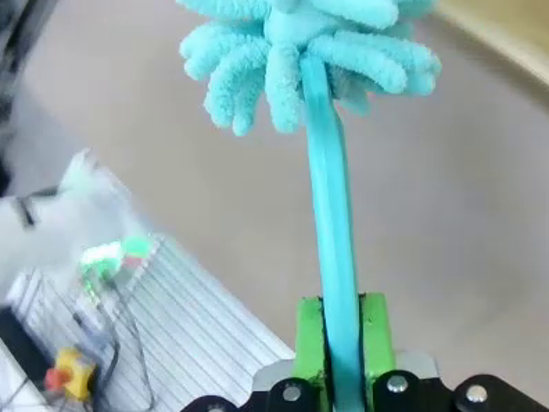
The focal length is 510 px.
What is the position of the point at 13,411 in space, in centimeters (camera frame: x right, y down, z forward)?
(-55.8, 43.3, 91.2)

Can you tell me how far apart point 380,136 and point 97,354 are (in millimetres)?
708

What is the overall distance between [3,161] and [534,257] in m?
2.453

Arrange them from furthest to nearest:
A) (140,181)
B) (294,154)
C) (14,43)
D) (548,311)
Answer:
(14,43)
(140,181)
(294,154)
(548,311)

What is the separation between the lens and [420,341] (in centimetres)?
49.3

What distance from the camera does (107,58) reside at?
663 millimetres

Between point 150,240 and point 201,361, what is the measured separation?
0.687 ft

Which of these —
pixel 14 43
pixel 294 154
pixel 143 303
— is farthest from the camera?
pixel 14 43

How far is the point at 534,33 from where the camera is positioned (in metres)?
0.406

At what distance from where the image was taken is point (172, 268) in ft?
2.590

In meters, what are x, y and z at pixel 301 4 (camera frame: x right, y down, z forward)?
(0.007, -0.058, 0.137)

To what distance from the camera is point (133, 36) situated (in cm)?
63.6

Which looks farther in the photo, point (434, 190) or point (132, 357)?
point (132, 357)

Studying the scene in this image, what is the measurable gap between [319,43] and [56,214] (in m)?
0.742

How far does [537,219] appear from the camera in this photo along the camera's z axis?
1.390ft

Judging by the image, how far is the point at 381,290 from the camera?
0.516 meters

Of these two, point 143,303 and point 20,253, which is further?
point 143,303

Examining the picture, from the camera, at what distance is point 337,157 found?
139 mm

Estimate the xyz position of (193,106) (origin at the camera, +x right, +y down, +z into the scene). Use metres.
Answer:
(-0.098, -0.118, 0.590)

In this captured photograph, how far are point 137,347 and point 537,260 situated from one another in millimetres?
675

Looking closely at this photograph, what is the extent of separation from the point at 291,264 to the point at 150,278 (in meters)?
0.367

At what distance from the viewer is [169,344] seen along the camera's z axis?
79.8 centimetres

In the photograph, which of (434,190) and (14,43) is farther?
(14,43)
